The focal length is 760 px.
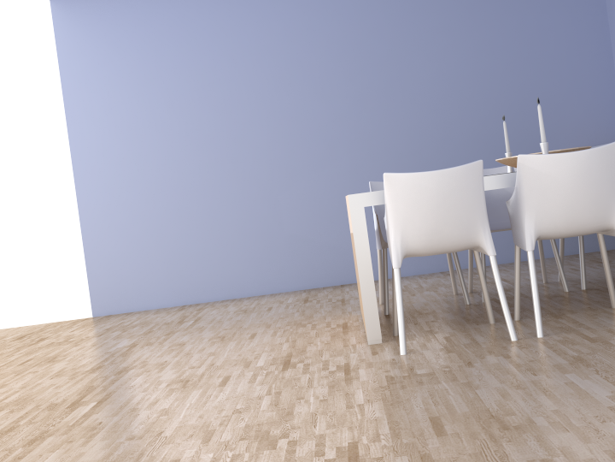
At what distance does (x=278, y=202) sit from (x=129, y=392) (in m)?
3.22

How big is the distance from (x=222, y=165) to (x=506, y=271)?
2446 millimetres

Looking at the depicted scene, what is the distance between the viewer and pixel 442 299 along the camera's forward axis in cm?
477

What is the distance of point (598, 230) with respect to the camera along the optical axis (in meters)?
3.38

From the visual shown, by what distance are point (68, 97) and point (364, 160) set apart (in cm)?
255

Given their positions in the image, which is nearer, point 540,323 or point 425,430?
point 425,430

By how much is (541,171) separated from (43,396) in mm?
2427

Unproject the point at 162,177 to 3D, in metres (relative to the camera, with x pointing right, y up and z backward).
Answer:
(-1.22, 0.45, -6.35)

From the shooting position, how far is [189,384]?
3281mm

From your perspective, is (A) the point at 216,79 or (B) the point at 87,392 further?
(A) the point at 216,79

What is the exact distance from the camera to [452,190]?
3.29m

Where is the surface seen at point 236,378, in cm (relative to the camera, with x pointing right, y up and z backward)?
(-31, -63, -327)

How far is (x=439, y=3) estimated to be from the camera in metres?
6.20

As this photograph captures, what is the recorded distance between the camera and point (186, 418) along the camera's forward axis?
2722mm

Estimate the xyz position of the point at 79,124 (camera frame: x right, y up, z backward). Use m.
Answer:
(-1.92, 0.90, -6.36)

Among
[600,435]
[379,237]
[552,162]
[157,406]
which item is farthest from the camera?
[379,237]

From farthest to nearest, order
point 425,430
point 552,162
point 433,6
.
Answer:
point 433,6 > point 552,162 > point 425,430

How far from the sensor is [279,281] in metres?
6.35

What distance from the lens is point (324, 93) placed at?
6.27 metres

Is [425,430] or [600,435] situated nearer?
[600,435]

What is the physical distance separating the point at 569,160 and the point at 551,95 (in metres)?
3.18

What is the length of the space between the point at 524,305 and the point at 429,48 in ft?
9.34

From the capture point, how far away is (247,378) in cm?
324
